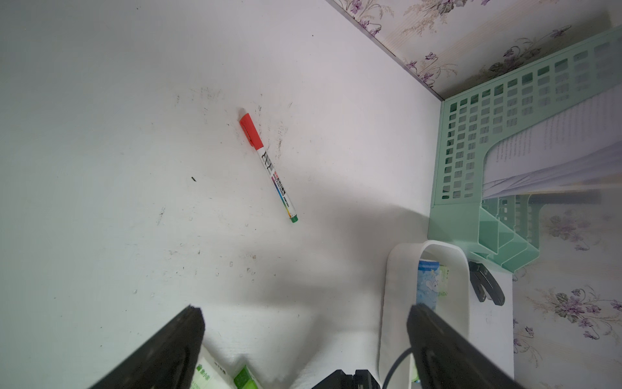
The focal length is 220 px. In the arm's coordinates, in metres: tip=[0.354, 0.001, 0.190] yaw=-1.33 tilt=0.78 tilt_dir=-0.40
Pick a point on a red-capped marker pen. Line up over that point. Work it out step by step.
Red-capped marker pen: pixel (267, 166)
Going straight down, the gripper lands at: (225, 258)
Error right in the picture ≈ 0.044 m
Error up in the picture ≈ 0.104 m
Picture right, in the arm's axes = (cos(yaw), sin(yaw)) = (cos(-1.33), sin(-1.33)) = (0.238, -0.971)
Picture up, in the arm's axes = (-sin(yaw), cos(yaw)) = (0.971, 0.238)
Move = error right × picture right + error up × picture up = 0.044 × (0.238, -0.971) + 0.104 × (0.971, 0.238) = (0.111, -0.018) m
New position = tip + move = (0.354, 0.001) + (0.111, -0.018) = (0.465, -0.017) m
Distance to move = √(0.111² + (-0.018)²) = 0.112 m
Lined up before moving (within 0.02 m)? 0.112 ≥ 0.02, so no
